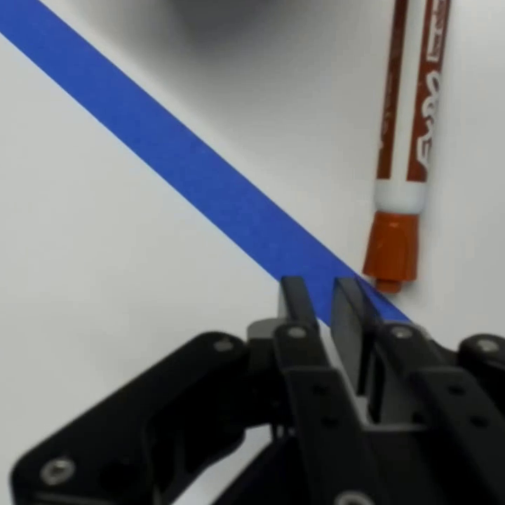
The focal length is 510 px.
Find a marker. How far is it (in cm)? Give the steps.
Location: (410, 44)
Edge pixels: (381, 142), (431, 148)
Size in pixels = √((431 − 381)² + (148 − 142)²) = 50 px
True size ≈ 1.7 cm
Depth = focal length × true size / size in pixels = 510 × 1.7 / 50 = 17.3 cm
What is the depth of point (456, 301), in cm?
19.0
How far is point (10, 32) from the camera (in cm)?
24.1
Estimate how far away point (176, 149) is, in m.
0.220
